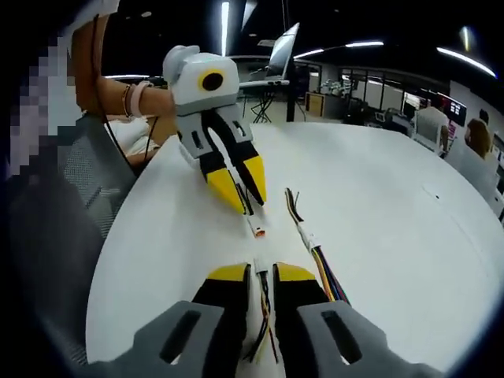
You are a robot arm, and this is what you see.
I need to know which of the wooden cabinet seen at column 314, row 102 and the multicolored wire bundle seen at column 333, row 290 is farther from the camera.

the wooden cabinet

